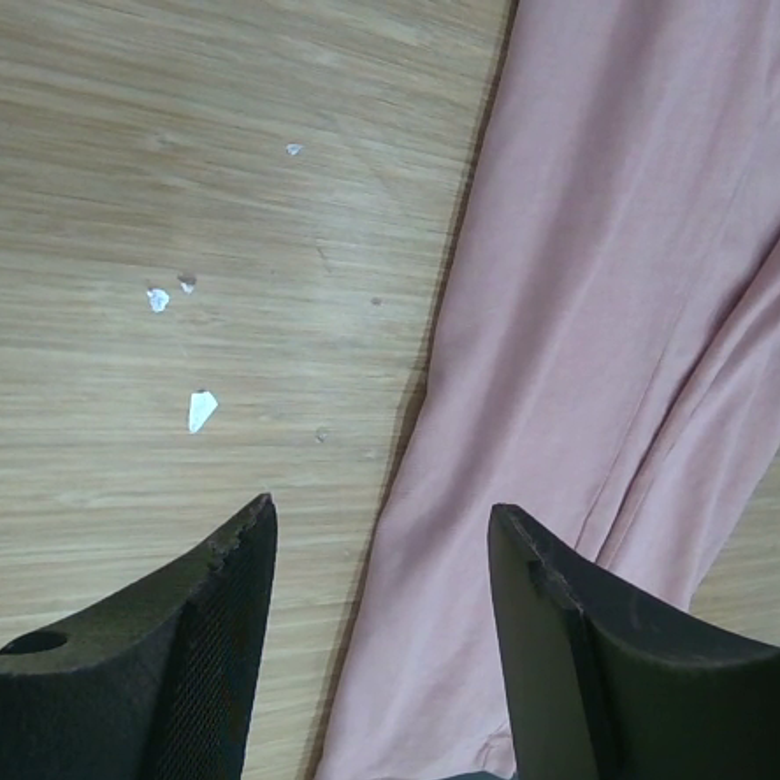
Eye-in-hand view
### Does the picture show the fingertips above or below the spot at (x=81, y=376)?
below

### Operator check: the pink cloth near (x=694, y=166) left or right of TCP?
right

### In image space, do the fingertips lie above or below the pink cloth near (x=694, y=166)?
below

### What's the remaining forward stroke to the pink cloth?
approx. 16.5 cm

